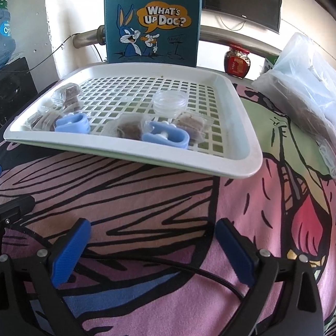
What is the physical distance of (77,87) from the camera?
0.579ft

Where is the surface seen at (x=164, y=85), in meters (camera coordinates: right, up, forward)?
(-0.004, 0.143, 0.251)

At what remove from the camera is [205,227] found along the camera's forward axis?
0.378ft

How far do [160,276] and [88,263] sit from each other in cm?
5.3

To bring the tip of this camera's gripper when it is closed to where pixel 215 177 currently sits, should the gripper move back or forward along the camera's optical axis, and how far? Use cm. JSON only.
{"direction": "forward", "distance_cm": 1.9}

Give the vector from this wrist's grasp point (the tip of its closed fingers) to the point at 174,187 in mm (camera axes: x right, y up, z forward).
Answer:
(17, 25, 9)

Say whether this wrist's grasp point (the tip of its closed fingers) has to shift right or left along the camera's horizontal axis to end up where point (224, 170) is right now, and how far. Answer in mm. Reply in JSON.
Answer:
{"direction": "right", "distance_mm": 50}

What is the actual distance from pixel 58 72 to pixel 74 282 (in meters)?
0.564

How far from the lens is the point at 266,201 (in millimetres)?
131

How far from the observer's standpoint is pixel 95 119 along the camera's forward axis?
178 mm

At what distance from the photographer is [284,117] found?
0.248 meters

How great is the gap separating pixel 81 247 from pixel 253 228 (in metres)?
0.134

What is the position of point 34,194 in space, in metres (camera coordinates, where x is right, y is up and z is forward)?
(-0.136, -0.026, 0.117)

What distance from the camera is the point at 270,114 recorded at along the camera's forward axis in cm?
24.9

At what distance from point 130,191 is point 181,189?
0.044 m

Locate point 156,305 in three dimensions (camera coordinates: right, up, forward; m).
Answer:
(-0.005, -0.091, 0.075)

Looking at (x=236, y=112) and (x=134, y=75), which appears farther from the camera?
(x=134, y=75)

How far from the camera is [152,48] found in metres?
0.341

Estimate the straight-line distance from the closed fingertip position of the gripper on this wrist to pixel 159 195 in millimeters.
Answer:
20

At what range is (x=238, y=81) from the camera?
368 millimetres

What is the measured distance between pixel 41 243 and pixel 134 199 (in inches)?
3.67

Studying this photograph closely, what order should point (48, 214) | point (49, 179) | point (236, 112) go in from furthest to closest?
point (236, 112), point (49, 179), point (48, 214)

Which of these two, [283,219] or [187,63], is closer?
[283,219]

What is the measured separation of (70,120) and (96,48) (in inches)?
23.98

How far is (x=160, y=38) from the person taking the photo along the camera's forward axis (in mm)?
318

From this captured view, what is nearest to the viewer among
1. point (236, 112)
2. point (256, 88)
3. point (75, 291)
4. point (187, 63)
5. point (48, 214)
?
point (75, 291)

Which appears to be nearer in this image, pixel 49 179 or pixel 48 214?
pixel 48 214
